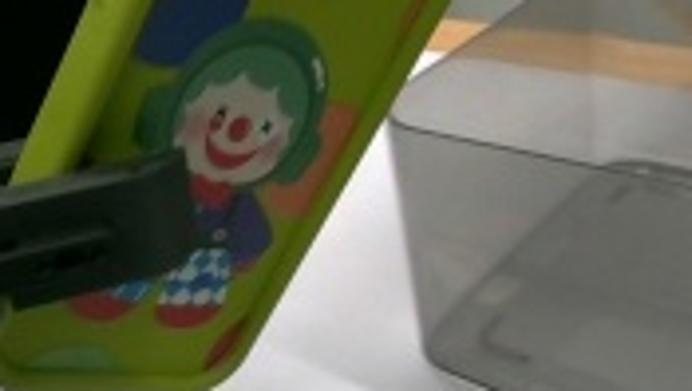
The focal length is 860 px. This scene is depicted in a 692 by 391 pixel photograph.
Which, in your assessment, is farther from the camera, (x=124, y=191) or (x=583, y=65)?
(x=583, y=65)

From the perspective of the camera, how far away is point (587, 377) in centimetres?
25.9

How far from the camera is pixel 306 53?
0.183 meters

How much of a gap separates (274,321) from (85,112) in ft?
0.654

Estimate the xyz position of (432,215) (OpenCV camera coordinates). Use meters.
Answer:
(0.026, 0.006, 0.269)

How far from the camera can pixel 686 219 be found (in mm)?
211

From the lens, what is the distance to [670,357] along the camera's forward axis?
23.4 cm

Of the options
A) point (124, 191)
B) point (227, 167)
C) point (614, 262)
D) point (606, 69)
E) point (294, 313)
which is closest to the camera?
point (124, 191)

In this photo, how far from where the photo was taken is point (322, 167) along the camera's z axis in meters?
0.204

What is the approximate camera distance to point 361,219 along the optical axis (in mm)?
402

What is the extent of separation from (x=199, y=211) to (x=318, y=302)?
0.171m

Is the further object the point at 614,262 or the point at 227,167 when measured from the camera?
the point at 614,262

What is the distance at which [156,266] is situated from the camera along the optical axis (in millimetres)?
166

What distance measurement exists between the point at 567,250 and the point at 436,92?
0.078 metres

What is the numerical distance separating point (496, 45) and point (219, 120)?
0.161 metres

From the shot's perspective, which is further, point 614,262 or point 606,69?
point 606,69

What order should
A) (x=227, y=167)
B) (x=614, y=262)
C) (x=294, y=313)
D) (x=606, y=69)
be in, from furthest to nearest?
1. (x=606, y=69)
2. (x=294, y=313)
3. (x=614, y=262)
4. (x=227, y=167)

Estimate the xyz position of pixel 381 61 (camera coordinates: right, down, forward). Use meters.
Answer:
(0.008, -0.030, 0.196)

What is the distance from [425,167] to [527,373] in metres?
0.075

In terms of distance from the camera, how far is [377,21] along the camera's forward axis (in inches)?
7.48

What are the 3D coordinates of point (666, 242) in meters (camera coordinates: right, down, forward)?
(0.079, 0.012, 0.218)

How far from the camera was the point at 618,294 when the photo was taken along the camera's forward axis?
9.28 inches

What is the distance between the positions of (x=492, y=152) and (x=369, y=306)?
0.122 m
